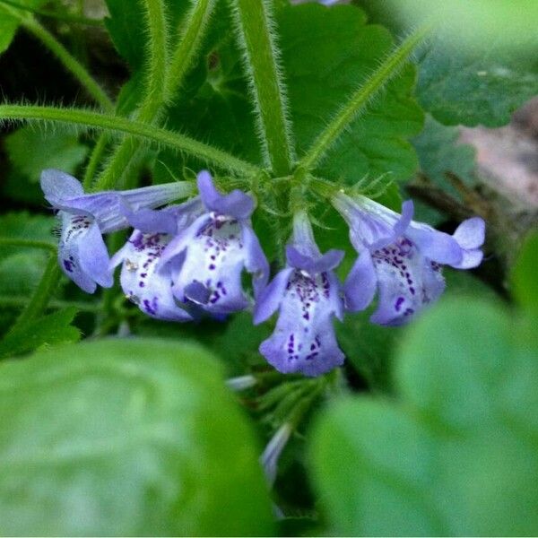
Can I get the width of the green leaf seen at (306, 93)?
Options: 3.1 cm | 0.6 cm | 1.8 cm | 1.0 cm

3.1 cm

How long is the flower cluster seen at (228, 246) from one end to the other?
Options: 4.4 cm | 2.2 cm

4.4 cm

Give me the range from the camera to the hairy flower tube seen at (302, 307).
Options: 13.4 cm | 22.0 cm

13.4 cm

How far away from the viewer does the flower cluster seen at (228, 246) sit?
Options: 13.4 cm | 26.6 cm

13.4 cm

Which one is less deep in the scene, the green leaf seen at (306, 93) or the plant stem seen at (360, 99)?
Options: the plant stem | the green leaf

the plant stem

